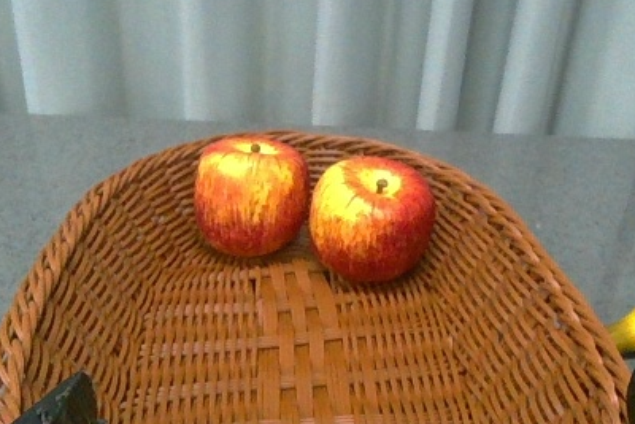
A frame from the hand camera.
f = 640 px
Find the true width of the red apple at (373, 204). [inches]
~2.7 in
